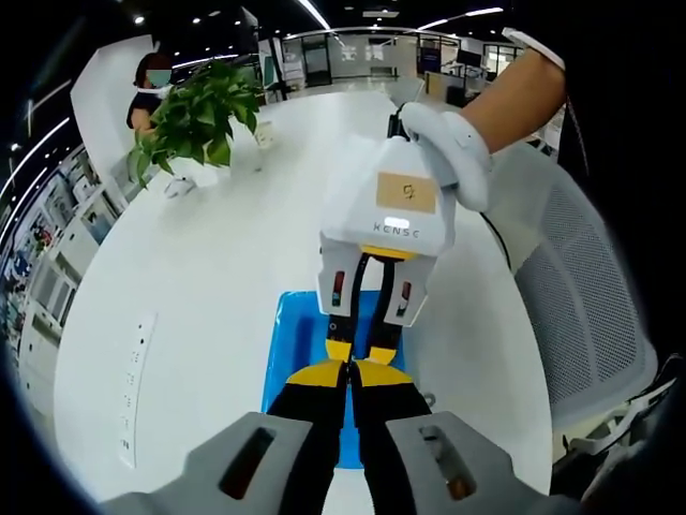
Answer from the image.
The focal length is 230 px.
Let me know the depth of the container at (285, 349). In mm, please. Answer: 212 millimetres.
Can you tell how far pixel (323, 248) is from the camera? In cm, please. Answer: 16.0 centimetres.
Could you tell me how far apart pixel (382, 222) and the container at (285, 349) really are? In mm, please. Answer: 179 millimetres.
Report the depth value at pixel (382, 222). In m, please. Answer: 0.090 metres.
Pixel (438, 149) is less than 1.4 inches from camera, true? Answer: Nope.
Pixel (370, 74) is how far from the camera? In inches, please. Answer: 170.0 inches.
